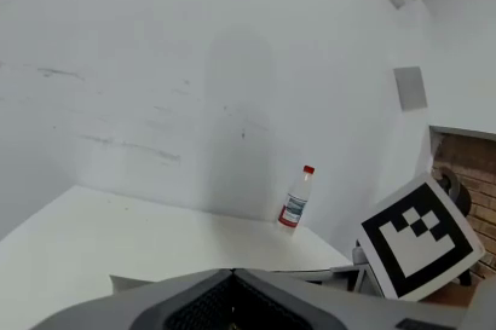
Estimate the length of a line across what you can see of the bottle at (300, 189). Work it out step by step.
Actual size ≈ 19.1 cm
Opposite edges: (286, 225), (309, 167)
Apparent size = sqrt((309 - 286)^2 + (225 - 167)^2) = 62 px
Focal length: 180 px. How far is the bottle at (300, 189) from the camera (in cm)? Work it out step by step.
Distance from the camera = focal length * actual size / apparent size = 180 * 19.1 / 62 = 55.5 cm
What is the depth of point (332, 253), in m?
0.529
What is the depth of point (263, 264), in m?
0.389
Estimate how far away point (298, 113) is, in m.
0.591
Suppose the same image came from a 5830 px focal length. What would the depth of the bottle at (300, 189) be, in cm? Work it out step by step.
Distance from the camera = focal length * actual size / apparent size = 5830 * 19.1 / 62 = 1796.0 cm
